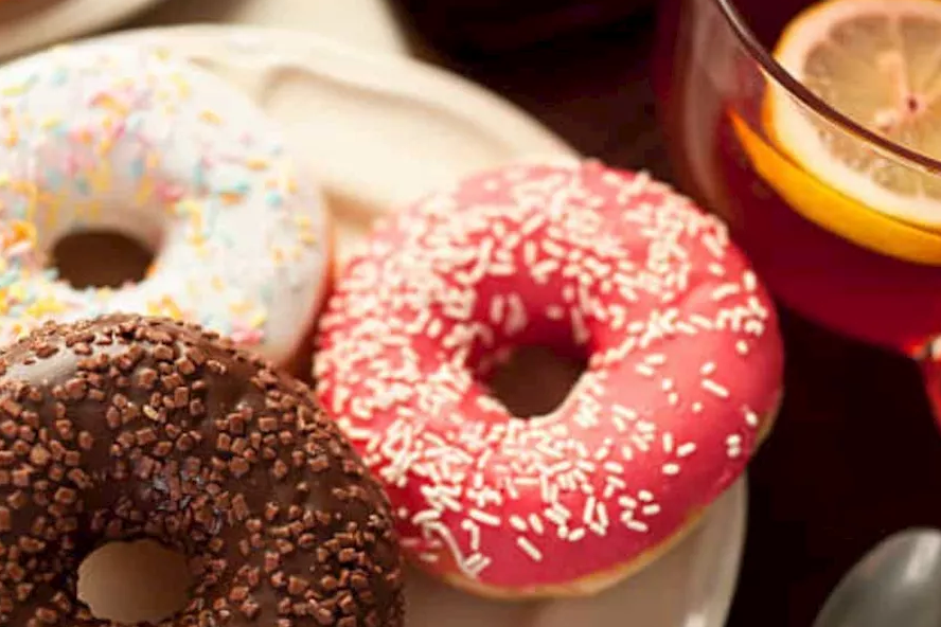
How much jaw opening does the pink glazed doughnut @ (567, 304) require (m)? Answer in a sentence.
The real-world width of the pink glazed doughnut @ (567, 304) is close to 0.083 meters.
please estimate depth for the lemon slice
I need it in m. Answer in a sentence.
The distance between the camera and the lemon slice comes out to 0.456 meters.
